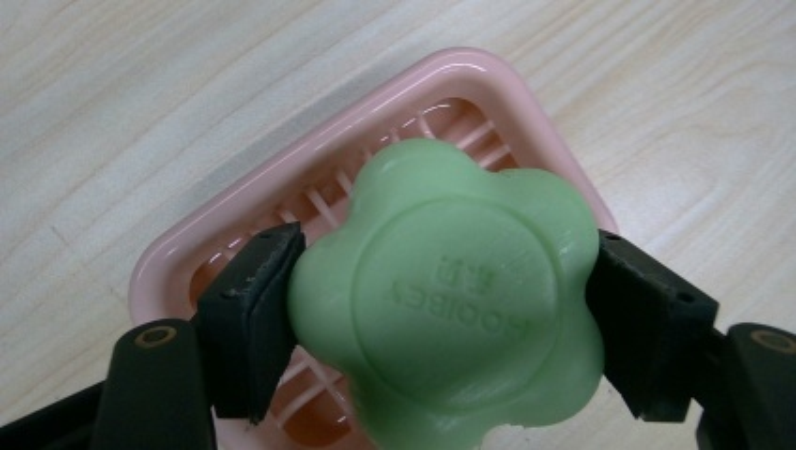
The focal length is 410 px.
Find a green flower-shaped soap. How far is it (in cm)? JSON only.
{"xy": [438, 302], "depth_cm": 7.3}
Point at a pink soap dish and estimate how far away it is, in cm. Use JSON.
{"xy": [460, 100], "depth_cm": 12.6}
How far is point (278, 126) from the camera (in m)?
0.138
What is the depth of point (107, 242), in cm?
13.1
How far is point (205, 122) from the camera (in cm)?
13.5
